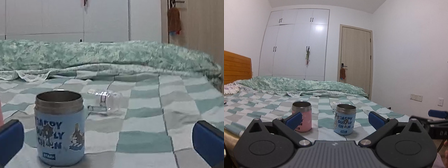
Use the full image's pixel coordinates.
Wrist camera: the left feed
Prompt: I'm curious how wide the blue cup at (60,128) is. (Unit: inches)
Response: 3.1 in

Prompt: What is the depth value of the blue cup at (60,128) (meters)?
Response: 0.374 m

